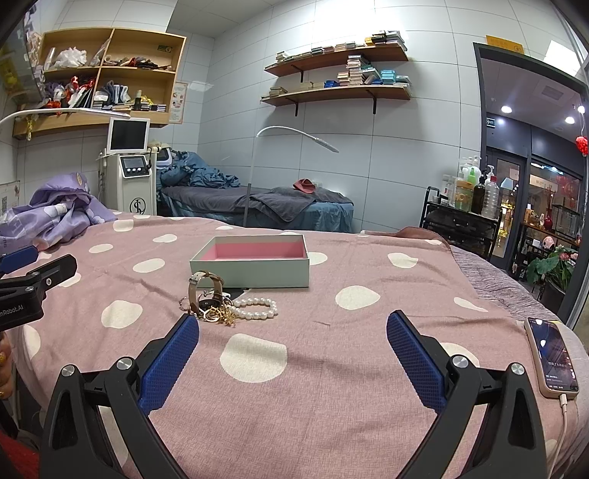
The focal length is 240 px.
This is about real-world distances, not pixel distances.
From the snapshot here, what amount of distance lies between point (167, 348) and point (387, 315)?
27.9 cm

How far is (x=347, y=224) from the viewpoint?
53.13 inches

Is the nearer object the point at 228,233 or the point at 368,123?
the point at 228,233

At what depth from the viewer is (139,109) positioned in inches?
53.94

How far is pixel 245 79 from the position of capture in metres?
2.072

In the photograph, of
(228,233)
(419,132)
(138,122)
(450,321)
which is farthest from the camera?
(138,122)

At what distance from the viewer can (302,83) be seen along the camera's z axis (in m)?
1.549

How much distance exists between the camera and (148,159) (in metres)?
1.429

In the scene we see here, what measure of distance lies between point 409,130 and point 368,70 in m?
0.468

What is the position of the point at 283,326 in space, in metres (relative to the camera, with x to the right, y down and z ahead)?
(-0.013, 0.104, 0.271)

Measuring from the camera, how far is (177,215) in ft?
5.635

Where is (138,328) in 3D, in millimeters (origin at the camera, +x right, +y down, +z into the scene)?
(-193, 108, 229)

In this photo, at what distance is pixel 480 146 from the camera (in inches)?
38.59

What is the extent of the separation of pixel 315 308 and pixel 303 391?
0.496ft

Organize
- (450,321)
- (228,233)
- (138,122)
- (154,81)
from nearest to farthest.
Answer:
(450,321) → (228,233) → (138,122) → (154,81)

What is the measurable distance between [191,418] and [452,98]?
5.593 feet

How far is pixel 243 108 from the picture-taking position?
2.148 m

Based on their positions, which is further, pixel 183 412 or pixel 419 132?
pixel 419 132

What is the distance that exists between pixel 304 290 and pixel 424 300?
0.193 metres

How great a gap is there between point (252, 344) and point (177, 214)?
5.778 feet

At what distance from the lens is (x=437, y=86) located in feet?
3.447

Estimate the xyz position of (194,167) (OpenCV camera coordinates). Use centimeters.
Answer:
(-92.2, -67.1, 196.3)

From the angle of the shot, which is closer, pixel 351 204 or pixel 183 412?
pixel 183 412
